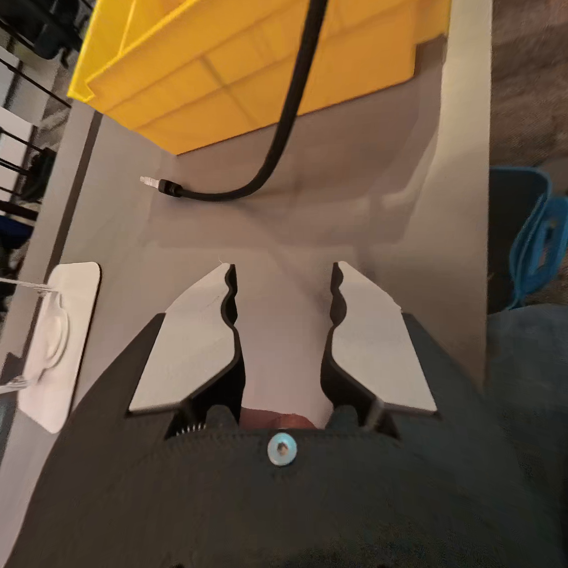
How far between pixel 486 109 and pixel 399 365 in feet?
0.58

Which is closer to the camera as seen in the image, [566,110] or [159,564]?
[159,564]

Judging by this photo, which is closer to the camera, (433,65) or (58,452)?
(58,452)

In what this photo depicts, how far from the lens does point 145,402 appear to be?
6.1 centimetres

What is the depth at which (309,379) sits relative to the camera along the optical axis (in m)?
0.16

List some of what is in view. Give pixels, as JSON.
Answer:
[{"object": "black cable", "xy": [215, 197]}]

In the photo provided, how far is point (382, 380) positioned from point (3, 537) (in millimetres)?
568

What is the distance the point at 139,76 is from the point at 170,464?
0.26 metres

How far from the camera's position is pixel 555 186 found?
2.031 ft

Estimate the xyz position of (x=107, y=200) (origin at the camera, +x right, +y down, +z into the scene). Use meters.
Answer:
(-0.272, -0.129, 0.367)

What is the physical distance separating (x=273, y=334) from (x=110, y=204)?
13.65 inches

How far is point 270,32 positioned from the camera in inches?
5.79

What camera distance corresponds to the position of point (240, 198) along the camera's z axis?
23.2cm

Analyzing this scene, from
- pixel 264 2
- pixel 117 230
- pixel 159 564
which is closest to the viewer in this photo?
pixel 159 564

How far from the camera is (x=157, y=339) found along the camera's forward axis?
0.08 meters

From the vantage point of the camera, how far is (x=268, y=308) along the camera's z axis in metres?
0.19

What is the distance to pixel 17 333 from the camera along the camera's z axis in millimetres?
437

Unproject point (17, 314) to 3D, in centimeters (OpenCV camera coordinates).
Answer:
(-51.0, 5.7, 45.6)
